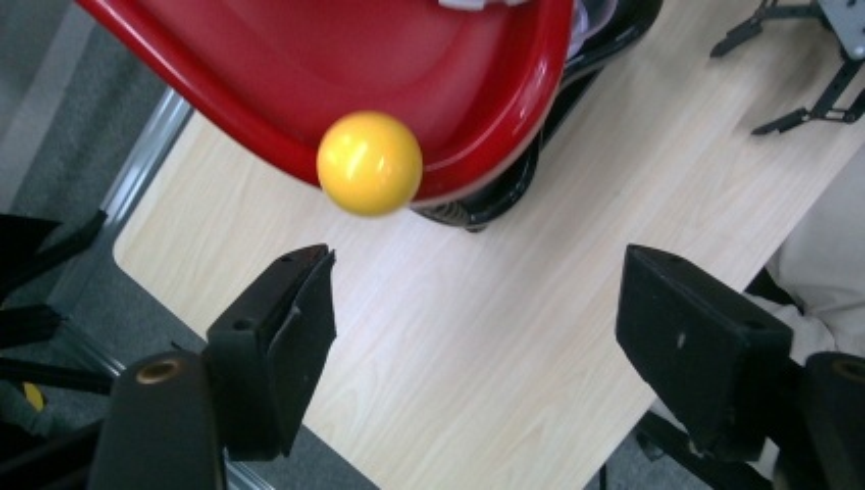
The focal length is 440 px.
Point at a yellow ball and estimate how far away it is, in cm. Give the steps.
Location: (370, 162)
Opposite edges: (317, 163), (423, 163)
Size in pixels = 423 - 317 = 106 px
Real size: about 3.1 cm
Distance = focal length * real size / size in pixels = 440 * 3.1 / 106 = 12.9 cm
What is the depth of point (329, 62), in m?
0.158
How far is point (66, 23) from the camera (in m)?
1.214
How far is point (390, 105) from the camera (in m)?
0.161
